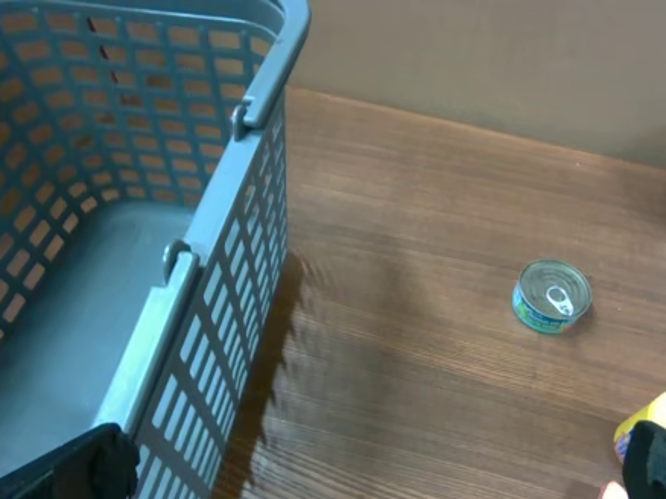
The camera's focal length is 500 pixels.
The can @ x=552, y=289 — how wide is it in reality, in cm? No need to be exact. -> About 7 cm
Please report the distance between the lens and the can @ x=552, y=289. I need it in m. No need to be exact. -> About 0.51 m
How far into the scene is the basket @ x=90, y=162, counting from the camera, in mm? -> About 508 mm
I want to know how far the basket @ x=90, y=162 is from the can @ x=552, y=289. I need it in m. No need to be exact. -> About 0.50 m
